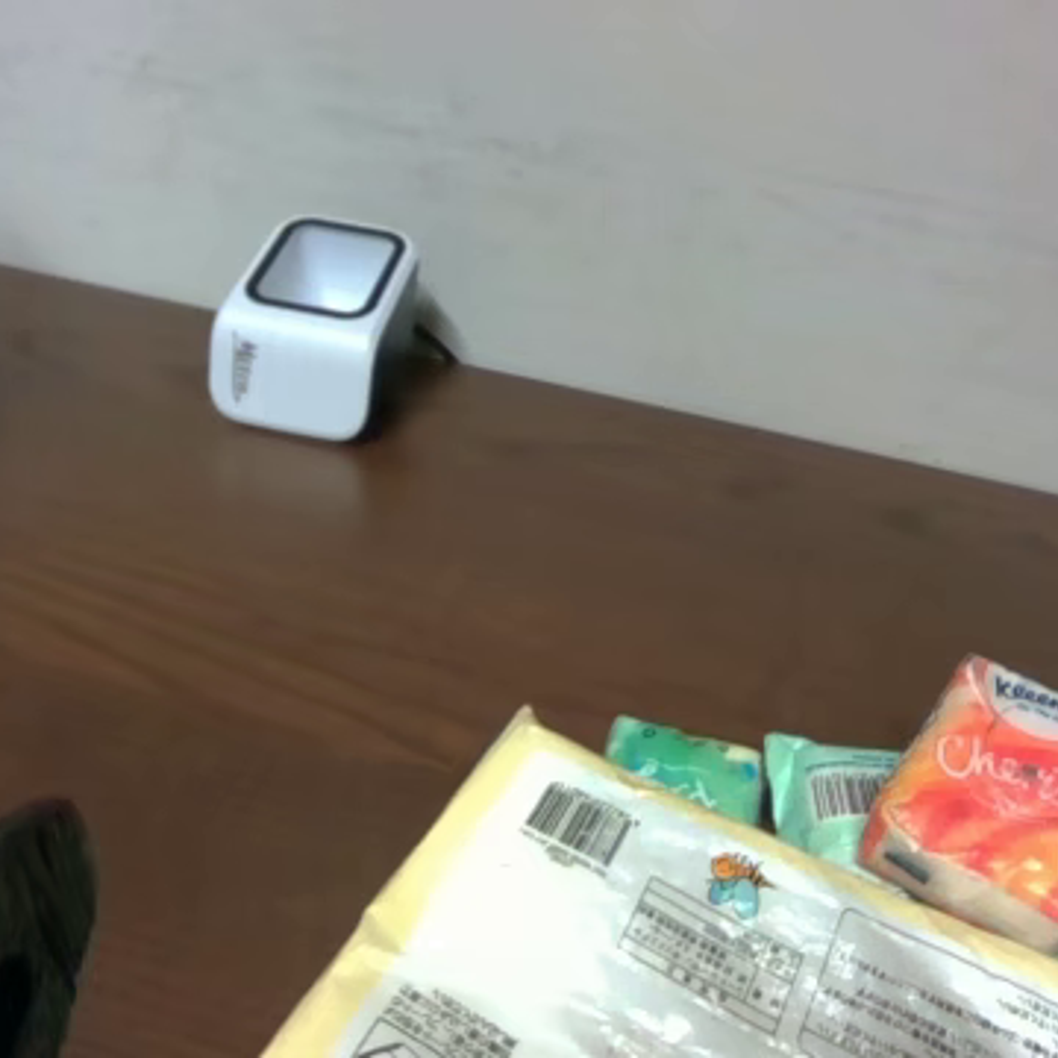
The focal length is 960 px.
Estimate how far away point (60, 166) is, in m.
0.628
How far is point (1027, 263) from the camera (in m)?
0.531
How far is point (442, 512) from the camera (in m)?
0.469
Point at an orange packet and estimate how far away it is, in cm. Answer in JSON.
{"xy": [965, 833], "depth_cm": 24.1}
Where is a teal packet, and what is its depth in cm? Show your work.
Position in the image: (692, 765)
Edges: (608, 739), (759, 789)
Span in the image = sqrt((759 - 608)**2 + (789 - 739)**2) = 159 px
Physical span ~ 5.0 cm
Depth = focal length * physical span / span in the image = 960 * 5.0 / 159 = 30.2 cm
